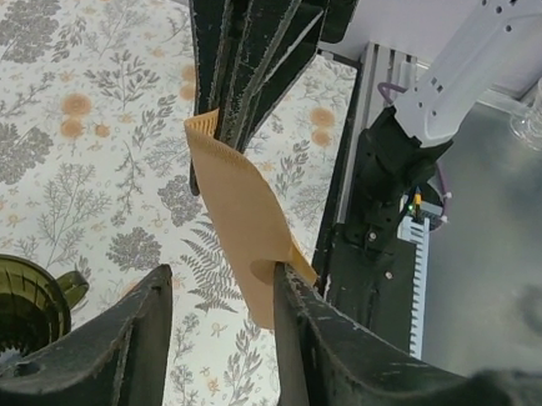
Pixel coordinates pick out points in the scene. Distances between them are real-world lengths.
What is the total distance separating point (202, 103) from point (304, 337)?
0.095m

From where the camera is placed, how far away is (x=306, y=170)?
691mm

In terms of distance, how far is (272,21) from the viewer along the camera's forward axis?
0.147 meters

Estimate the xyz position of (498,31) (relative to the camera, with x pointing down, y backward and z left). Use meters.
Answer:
(-0.152, -0.455, -0.202)

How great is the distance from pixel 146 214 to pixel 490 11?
1.365ft

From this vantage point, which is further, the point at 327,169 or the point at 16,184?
the point at 327,169

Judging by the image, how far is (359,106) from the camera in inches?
30.84

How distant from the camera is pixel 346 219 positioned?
659 millimetres

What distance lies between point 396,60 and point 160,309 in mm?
827

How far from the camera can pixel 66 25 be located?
2.345 feet

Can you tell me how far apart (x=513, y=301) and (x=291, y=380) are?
25.51 inches

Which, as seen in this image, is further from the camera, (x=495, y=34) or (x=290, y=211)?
(x=290, y=211)

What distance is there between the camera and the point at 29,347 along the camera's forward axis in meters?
0.356

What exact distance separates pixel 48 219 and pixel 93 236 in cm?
5.7

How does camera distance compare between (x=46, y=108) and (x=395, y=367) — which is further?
(x=46, y=108)

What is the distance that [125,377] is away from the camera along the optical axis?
0.078 metres

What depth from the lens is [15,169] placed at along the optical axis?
1.881 feet

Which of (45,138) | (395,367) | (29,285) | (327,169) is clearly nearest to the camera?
(395,367)

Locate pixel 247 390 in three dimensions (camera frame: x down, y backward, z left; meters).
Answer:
(0.200, -0.517, 0.025)

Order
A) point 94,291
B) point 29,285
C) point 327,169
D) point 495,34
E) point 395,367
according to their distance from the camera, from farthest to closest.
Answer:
1. point 327,169
2. point 94,291
3. point 495,34
4. point 29,285
5. point 395,367

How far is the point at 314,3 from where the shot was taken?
0.179 metres

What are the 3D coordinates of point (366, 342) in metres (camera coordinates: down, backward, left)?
(0.025, -0.087, -0.017)

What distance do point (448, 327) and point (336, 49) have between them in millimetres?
511
